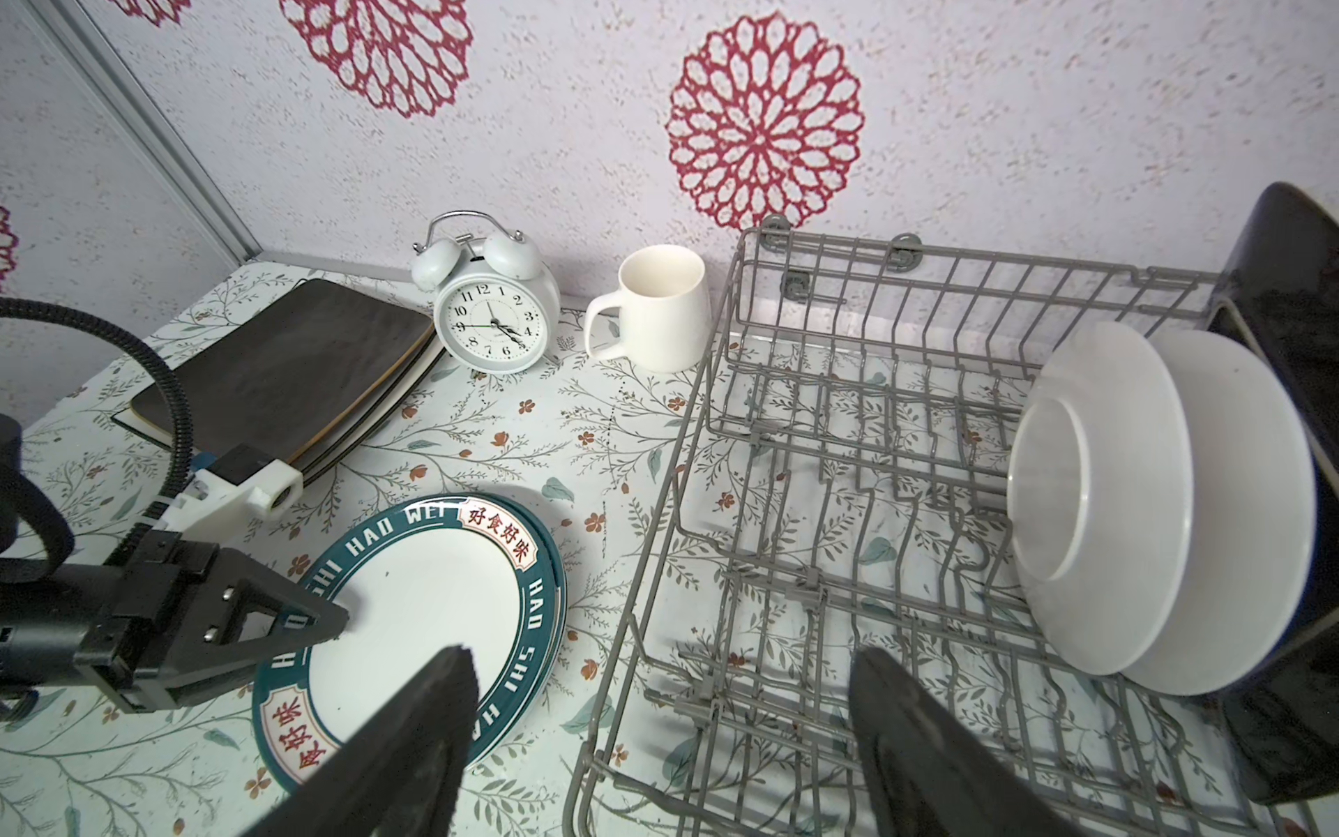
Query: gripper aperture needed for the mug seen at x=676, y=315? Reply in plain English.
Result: In reality, the mug seen at x=676, y=315 is 10.2 cm wide.
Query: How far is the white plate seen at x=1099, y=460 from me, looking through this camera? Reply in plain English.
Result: The white plate seen at x=1099, y=460 is at a depth of 23.9 cm.
